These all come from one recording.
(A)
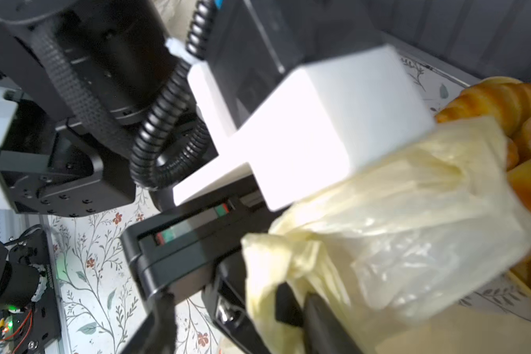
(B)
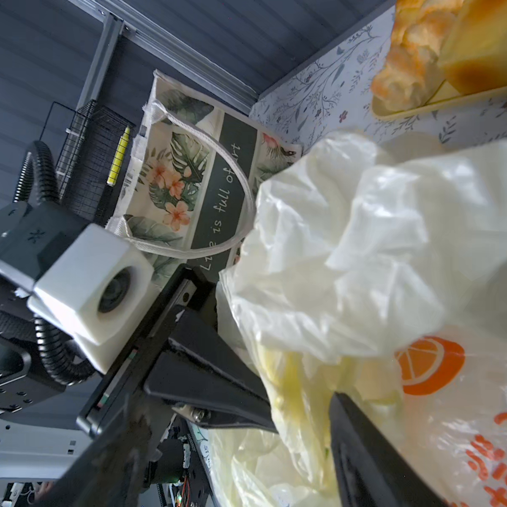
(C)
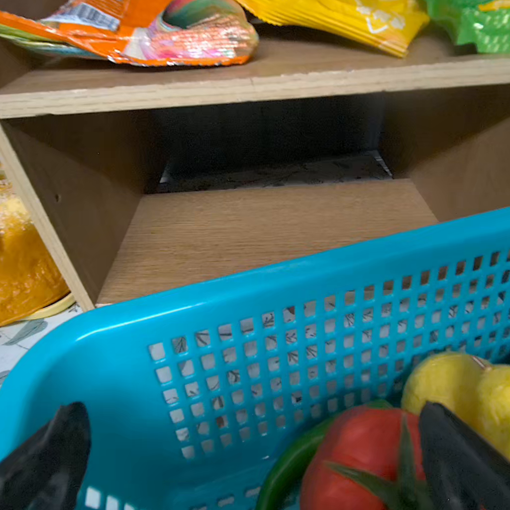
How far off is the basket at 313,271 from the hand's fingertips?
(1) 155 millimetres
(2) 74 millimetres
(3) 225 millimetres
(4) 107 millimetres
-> 2
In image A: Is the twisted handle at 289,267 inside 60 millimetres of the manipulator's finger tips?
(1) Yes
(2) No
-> 1
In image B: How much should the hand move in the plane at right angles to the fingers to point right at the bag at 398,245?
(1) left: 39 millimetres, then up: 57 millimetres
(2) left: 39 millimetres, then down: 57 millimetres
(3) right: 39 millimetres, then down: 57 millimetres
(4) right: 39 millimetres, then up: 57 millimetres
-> 4
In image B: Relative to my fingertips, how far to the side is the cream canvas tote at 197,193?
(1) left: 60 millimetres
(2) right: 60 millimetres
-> 1
